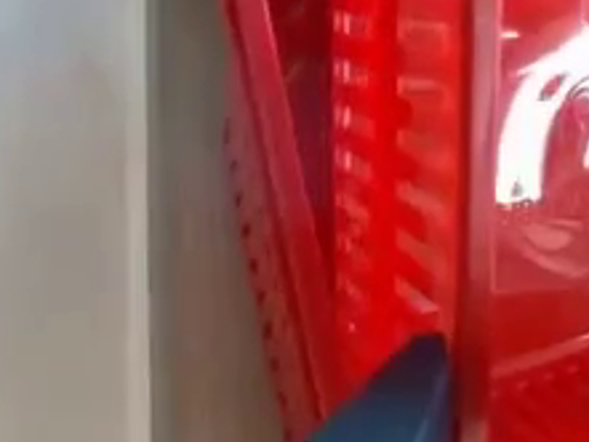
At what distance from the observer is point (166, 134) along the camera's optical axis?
0.202 m

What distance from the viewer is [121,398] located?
1.078 feet

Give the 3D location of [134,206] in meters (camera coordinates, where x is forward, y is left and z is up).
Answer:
(0.345, 0.059, 0.006)

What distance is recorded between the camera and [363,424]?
77mm

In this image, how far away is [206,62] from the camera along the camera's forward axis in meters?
0.204

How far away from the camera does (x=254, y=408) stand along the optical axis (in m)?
0.187

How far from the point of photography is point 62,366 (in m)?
0.324

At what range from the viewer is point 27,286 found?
326 millimetres

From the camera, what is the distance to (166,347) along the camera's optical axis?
7.57 inches

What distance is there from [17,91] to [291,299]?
21.2 centimetres

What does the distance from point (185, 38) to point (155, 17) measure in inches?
0.40

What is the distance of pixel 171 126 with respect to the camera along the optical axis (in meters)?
0.202

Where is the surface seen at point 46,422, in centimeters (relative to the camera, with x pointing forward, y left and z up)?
(31.8, 8.3, -7.0)

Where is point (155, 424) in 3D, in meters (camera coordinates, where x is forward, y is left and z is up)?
(0.190, 0.028, -0.043)
